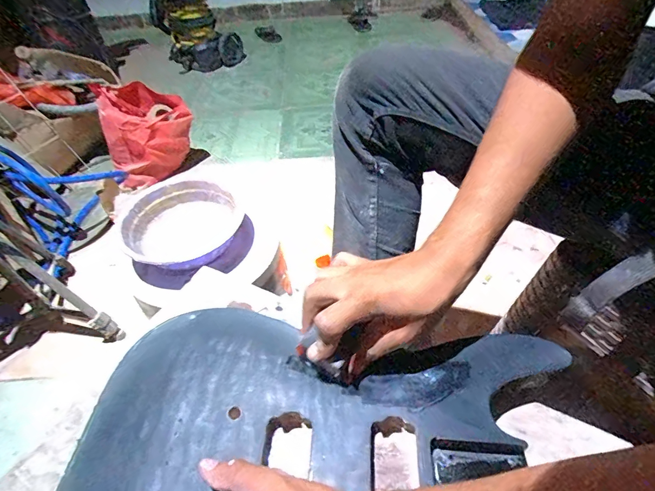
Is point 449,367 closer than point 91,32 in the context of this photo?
Yes

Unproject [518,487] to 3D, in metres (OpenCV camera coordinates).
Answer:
(0.090, 0.113, 0.182)

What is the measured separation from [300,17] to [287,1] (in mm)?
159

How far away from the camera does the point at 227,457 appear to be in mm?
313

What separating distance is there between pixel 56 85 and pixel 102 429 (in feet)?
4.68

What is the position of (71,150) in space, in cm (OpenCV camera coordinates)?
(-84.2, -31.4, 127.5)

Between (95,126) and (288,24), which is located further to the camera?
(288,24)

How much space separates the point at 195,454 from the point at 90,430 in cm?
10.1

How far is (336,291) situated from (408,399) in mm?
113

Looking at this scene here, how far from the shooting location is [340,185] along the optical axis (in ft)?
1.74

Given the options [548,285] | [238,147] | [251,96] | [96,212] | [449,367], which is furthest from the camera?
[251,96]

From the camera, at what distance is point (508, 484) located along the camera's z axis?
0.19m

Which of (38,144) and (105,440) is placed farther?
(38,144)

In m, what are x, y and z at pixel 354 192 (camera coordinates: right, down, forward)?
(0.035, -0.070, 0.509)

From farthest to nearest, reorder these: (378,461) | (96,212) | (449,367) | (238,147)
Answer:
1. (238,147)
2. (96,212)
3. (449,367)
4. (378,461)

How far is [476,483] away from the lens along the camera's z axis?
8.06 inches

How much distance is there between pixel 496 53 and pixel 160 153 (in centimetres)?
159.5

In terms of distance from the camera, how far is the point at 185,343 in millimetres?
385

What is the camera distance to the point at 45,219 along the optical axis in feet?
3.92

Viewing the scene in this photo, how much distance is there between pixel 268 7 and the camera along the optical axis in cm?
227.6

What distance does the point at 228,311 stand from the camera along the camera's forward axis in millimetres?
411

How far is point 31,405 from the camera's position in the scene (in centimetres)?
82.1

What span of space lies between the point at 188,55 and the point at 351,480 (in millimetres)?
2054
